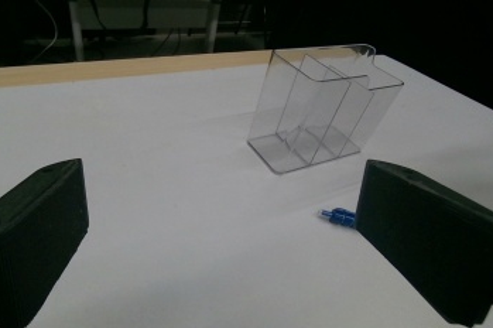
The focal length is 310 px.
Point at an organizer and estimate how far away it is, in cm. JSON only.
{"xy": [328, 95], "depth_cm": 25.1}
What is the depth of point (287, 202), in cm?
27.9
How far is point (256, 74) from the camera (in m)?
0.470
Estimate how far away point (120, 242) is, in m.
0.226
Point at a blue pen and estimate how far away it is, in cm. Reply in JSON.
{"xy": [339, 217], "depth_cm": 26.4}
